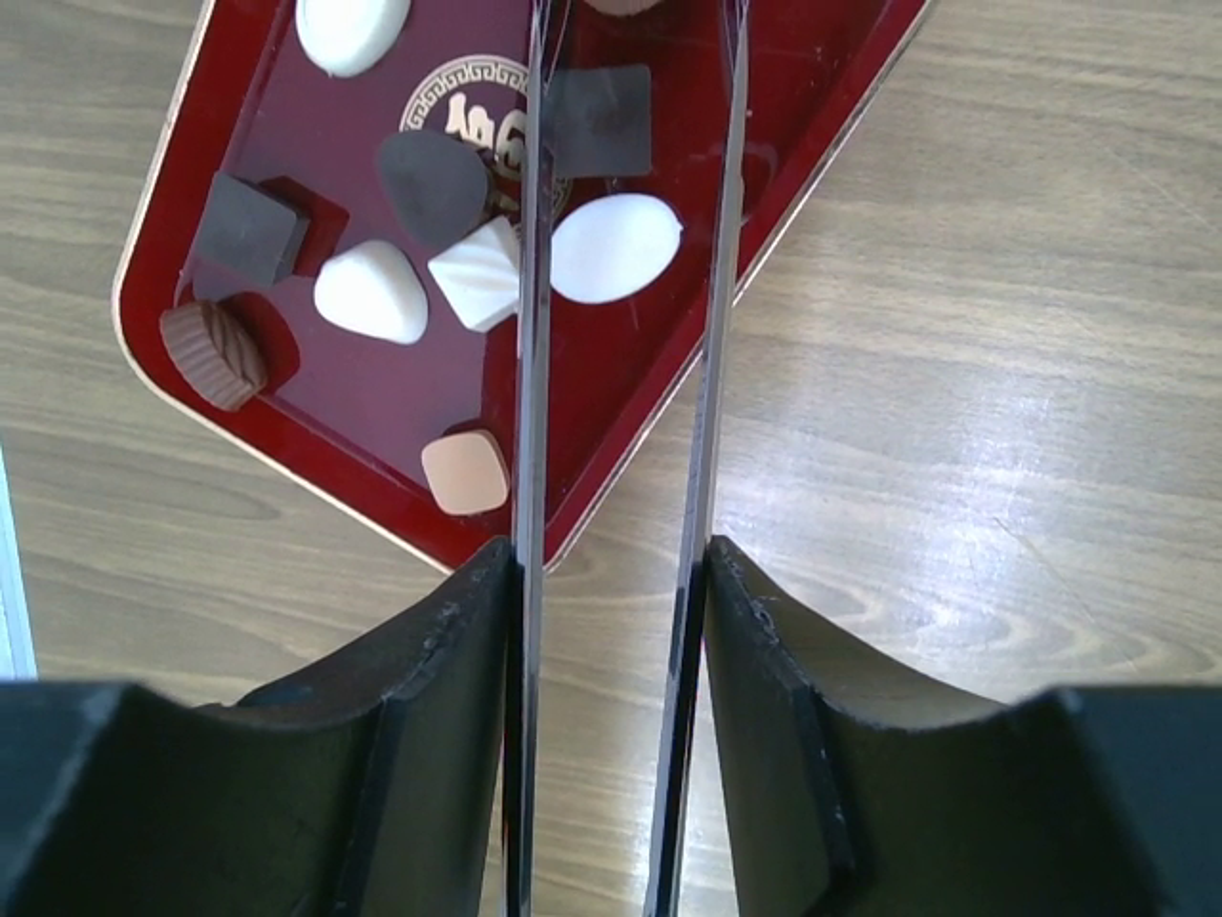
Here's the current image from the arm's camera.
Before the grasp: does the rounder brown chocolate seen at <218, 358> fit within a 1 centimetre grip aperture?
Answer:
no
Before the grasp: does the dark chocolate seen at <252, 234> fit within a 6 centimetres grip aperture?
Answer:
yes
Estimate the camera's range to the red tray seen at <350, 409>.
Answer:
It's 260 millimetres away.
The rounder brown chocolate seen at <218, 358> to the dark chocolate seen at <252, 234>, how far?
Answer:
~41 millimetres
